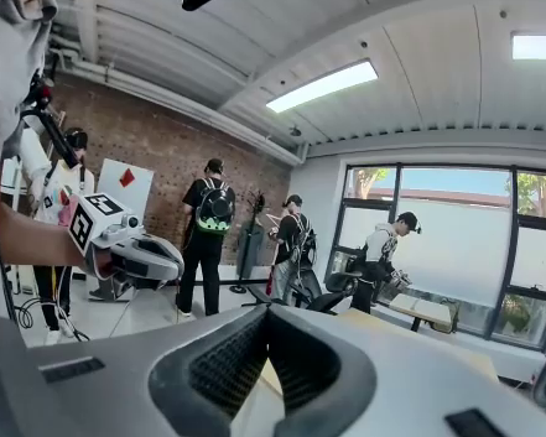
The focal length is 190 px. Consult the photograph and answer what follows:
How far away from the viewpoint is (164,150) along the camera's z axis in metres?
2.043

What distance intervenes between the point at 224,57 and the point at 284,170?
2.168 meters

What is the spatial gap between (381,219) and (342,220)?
64.5cm

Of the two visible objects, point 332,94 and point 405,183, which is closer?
point 332,94

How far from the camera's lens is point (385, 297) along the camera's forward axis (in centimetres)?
241.4

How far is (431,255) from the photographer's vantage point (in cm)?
209.9

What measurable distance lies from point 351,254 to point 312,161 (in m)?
1.761

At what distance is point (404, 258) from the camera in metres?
2.346

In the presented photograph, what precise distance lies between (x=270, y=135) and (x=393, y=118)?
196.0cm

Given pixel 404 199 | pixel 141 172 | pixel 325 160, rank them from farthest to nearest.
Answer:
pixel 325 160 > pixel 404 199 > pixel 141 172

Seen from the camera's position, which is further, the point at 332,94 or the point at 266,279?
the point at 266,279

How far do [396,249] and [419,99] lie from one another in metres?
1.991

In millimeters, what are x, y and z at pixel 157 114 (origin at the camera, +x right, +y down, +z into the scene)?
(-1426, -1288, 1909)

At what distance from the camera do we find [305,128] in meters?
2.739

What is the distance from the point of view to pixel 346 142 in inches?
109.52

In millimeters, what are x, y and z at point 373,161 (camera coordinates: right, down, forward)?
(1599, -902, 2698)

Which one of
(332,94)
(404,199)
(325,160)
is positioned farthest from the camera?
(325,160)

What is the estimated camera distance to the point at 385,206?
2584 mm

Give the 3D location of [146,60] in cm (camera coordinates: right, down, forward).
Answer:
(-144.3, -181.3, 148.7)

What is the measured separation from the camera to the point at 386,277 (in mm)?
1561

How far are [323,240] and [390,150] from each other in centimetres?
171.6

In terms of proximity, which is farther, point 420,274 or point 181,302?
point 420,274

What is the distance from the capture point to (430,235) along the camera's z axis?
215.0 centimetres
